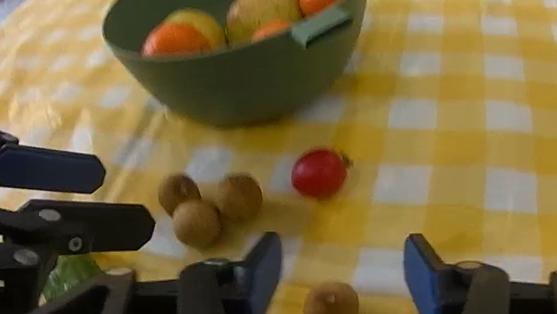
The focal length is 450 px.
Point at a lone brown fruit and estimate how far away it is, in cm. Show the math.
Pixel: (331, 307)
Opposite edges: (303, 310), (359, 310)
Apparent size = 359 - 303 = 56 px
True size ~ 2.5 cm
Distance = focal length * true size / apparent size = 450 * 2.5 / 56 = 20.1 cm
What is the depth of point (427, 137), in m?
0.27
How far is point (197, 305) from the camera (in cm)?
8.0
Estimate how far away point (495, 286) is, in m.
0.09
